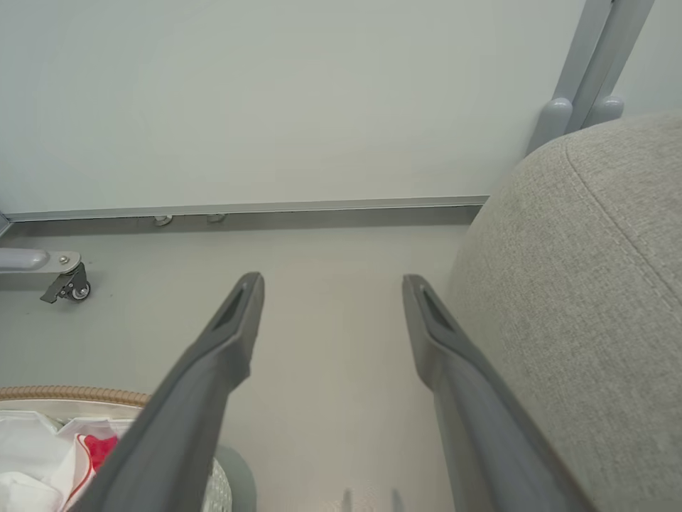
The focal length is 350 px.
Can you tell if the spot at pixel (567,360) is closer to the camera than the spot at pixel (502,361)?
yep

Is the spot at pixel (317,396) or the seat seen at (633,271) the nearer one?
Of the seat seen at (633,271) and the spot at pixel (317,396), the one nearer the lens is the seat seen at (633,271).

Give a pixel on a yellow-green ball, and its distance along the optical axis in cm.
This image doesn't seem to have a yellow-green ball in it.

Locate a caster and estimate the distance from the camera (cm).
(68,284), 52.6 cm

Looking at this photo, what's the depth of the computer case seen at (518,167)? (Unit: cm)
This photo doesn't show any computer case.

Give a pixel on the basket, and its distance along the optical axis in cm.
(28,392), 30.6 cm

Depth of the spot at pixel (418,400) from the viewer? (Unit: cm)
The spot at pixel (418,400) has a depth from the camera of 43.5 cm.

